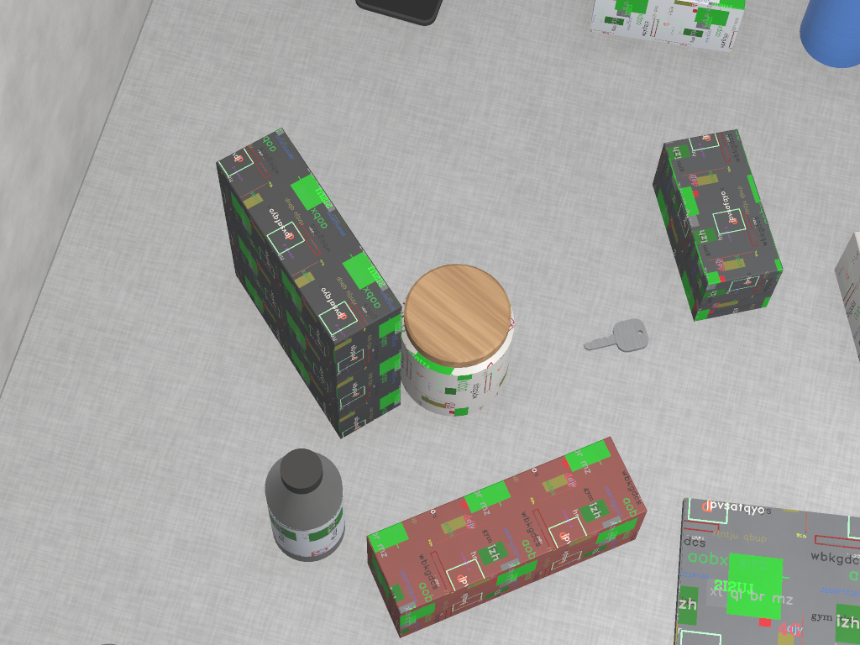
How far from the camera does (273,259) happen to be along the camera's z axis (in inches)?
53.52

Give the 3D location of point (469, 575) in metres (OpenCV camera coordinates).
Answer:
(0.029, 0.184, 1.376)

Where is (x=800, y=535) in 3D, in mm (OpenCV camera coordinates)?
(286, 164, 1460)

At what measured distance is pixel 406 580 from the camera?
1.37 meters

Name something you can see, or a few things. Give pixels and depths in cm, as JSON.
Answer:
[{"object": "box", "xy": [716, 225], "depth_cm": 149.3}]

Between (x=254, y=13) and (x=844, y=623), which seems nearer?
(x=844, y=623)

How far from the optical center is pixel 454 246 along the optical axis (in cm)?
156.3

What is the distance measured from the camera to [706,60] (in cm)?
163.8

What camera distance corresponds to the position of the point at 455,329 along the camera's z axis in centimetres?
141.0

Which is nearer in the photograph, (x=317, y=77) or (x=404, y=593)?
(x=404, y=593)

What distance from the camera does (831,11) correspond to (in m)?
1.57

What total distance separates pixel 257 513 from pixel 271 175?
0.904 feet

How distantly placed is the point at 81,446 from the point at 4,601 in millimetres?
135

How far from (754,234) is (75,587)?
59.4cm

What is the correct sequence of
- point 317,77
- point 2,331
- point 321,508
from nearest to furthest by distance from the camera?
point 321,508 < point 317,77 < point 2,331

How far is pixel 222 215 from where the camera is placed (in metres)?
1.57

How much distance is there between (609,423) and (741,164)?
9.18 inches

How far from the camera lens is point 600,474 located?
140.8cm
